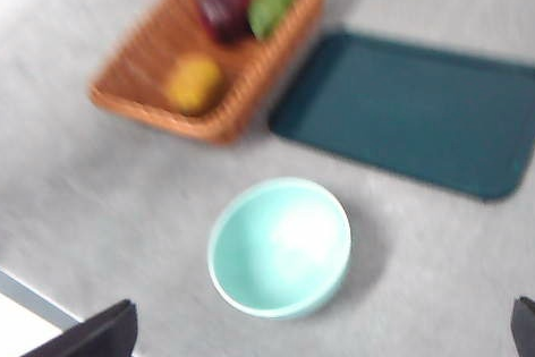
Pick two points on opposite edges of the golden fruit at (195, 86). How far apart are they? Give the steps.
Real span ~ 5.9 cm
Edge pixels: (172, 71), (217, 101)
Span in pixels = sqrt((217 - 172)**2 + (101 - 71)**2) = 54 px
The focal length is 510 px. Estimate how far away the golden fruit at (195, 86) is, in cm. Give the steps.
Distance = focal length * real span / span in pixels = 510 * 5.9 / 54 = 55.7 cm
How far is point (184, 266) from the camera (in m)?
0.491
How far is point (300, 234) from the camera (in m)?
0.479
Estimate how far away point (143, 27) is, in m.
0.603
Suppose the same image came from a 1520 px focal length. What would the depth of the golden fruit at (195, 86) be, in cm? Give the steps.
Distance = focal length * real span / span in pixels = 1520 * 5.9 / 54 = 166.1 cm
